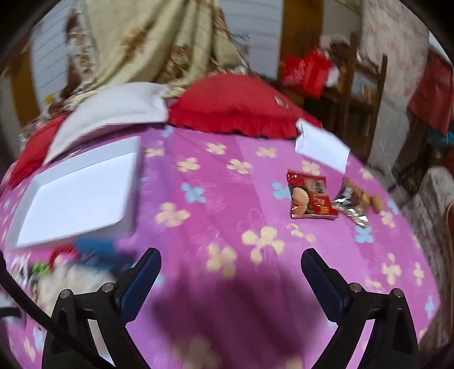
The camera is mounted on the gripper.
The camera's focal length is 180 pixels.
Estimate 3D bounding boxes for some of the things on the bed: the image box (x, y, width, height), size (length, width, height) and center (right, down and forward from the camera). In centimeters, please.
1. red snack packet: [287, 171, 51, 48]; [8.0, 6.9, 1.6]; [12.1, 1.3, 23.2] cm

